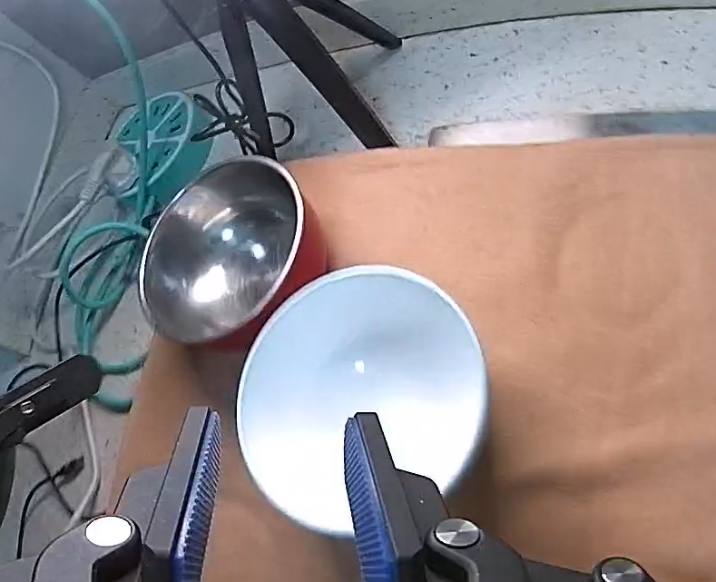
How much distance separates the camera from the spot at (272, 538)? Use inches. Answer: It's roughly 10.8 inches from the lens.
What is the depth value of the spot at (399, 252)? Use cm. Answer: About 30.5 centimeters from the camera.
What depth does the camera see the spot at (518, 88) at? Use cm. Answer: Estimated at 35.1 centimeters.
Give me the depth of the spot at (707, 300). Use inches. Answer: Maybe 8.7 inches.
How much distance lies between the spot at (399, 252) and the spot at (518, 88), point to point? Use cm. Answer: ~15.2 centimeters
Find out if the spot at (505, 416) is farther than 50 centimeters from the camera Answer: Nope
